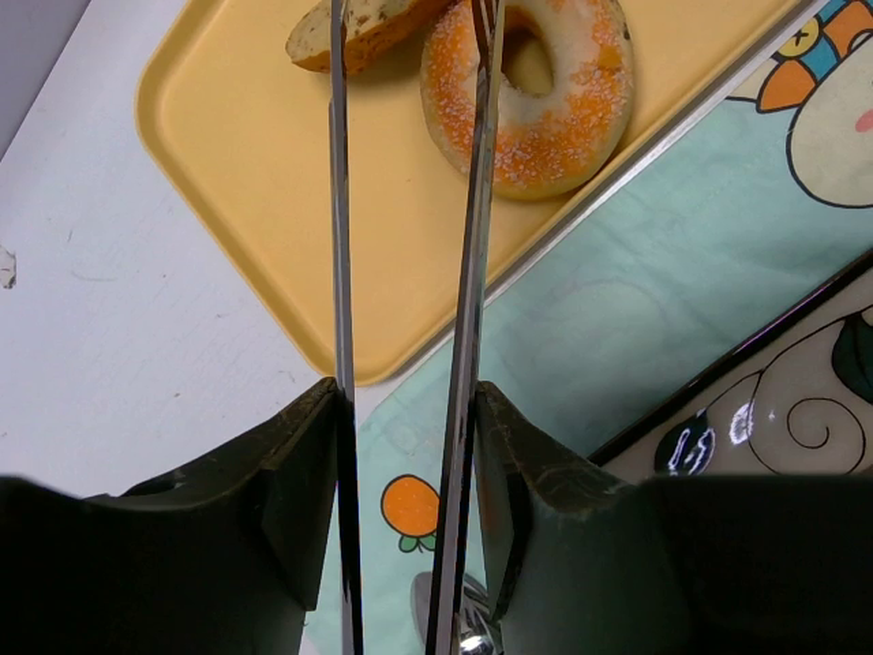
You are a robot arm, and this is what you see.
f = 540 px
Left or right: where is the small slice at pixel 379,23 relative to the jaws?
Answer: Left, as far as I can tell.
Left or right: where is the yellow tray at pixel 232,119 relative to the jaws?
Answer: Left, as far as I can tell.
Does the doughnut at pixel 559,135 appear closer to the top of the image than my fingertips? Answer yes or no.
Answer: Yes.
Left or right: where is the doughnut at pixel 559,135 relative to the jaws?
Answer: Right, as far as I can tell.
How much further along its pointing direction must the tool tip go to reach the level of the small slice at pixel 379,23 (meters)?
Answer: That'd be 0.150 m.
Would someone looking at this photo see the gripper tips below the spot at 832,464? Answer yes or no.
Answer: No.
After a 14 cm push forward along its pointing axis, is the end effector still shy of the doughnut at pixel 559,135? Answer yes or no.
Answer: no
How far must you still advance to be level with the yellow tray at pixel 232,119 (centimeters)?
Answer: About 19.2 cm along the axis.
